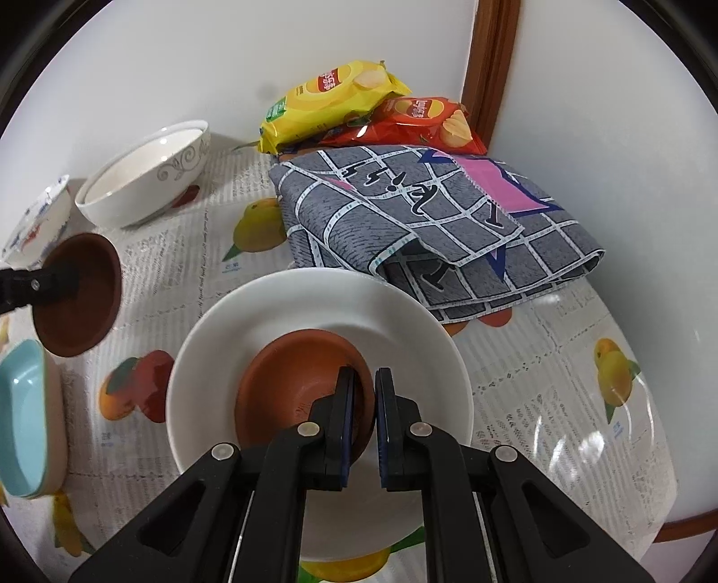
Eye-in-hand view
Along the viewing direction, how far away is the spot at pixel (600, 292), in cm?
It's about 30.8 cm away.
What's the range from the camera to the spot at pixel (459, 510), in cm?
Looks like 4.6 cm.
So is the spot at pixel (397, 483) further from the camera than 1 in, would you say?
Yep.
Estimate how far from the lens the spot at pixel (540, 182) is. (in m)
Roughly 0.361 m.
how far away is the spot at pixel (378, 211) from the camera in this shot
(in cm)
Estimated at 13.8 cm.
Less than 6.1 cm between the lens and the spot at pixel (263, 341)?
Nope.
